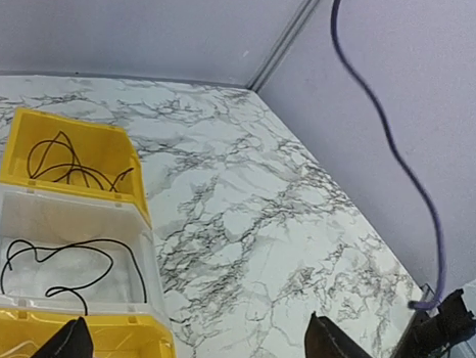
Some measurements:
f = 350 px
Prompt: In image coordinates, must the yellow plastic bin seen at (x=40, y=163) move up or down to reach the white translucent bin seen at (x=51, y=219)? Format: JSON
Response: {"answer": "down"}

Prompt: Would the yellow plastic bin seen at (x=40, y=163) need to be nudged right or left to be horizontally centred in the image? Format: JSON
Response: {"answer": "right"}

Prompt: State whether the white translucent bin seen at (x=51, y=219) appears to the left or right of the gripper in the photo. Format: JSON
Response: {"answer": "left"}

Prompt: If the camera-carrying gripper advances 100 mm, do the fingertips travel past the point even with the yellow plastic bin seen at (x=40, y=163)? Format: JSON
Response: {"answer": false}

